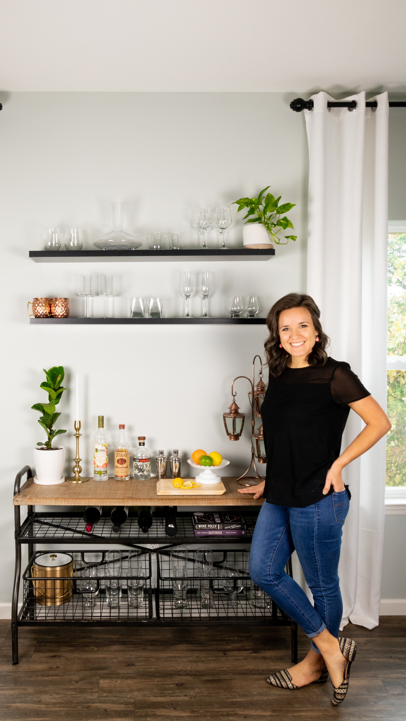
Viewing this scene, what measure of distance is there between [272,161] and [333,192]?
376mm

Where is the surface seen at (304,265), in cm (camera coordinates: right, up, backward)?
(56, 52, -279)

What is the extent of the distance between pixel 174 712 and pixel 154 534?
73 cm

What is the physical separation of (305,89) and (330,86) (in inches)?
5.3

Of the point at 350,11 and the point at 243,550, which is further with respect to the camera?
the point at 243,550

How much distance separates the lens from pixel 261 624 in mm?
2391

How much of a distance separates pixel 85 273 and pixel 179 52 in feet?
3.80

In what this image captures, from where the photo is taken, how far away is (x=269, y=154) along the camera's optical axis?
9.04 ft

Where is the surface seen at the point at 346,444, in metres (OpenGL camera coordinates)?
(0.76, -0.44, -2.66)

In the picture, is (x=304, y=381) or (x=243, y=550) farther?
(x=243, y=550)

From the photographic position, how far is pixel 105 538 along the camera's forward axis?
2412 mm

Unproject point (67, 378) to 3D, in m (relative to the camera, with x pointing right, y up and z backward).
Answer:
(-0.74, -0.10, -2.76)

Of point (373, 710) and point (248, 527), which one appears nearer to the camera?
point (373, 710)

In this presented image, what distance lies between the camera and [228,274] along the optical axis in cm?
276

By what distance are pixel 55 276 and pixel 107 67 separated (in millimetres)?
1063

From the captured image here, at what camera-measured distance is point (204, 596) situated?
2459mm

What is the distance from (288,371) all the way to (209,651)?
1407 mm

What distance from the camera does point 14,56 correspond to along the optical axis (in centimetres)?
235

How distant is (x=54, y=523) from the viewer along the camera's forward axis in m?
2.61

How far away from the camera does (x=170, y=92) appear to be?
2729 mm

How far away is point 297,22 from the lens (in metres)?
2.11
